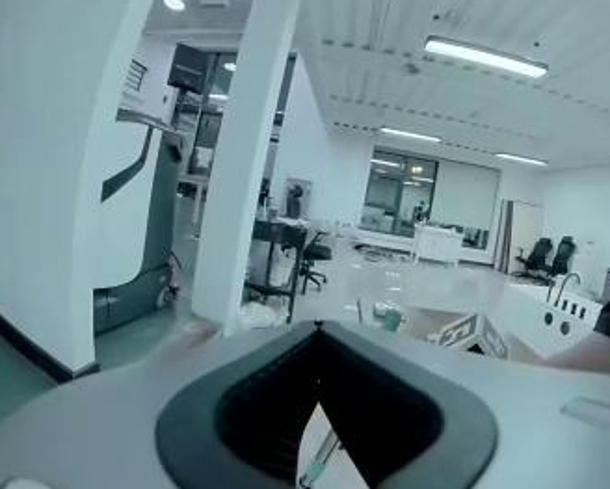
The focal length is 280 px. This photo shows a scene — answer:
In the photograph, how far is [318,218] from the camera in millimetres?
5814

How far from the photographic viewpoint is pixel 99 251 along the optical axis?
1076 mm

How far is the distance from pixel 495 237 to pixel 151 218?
600.2 cm

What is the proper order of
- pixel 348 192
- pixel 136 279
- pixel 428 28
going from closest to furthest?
pixel 136 279, pixel 428 28, pixel 348 192

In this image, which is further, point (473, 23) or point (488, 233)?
point (488, 233)

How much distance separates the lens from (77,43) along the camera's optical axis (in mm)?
609

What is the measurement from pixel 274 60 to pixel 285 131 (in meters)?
4.413

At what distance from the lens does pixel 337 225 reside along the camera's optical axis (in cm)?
574.6

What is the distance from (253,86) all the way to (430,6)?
5.774 ft

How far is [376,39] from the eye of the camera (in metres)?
2.387

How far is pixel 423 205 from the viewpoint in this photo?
5.181m

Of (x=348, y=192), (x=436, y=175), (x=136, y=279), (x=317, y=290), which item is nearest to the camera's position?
(x=136, y=279)

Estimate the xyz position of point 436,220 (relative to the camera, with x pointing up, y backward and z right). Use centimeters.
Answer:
(40.9, -514.3, 254.8)

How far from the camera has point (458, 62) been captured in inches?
96.36

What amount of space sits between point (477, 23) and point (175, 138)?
261.0 centimetres

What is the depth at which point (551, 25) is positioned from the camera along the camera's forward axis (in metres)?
1.373

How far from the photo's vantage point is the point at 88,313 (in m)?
0.824

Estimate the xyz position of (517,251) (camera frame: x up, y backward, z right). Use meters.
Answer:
(-0.331, -5.111, 4.457)

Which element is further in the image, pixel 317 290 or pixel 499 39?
pixel 317 290

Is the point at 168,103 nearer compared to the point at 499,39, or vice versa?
the point at 499,39

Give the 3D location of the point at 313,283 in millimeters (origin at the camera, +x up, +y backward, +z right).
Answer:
(-490, -3536, 103)

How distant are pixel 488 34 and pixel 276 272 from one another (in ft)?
9.391

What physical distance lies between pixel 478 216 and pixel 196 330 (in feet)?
17.629
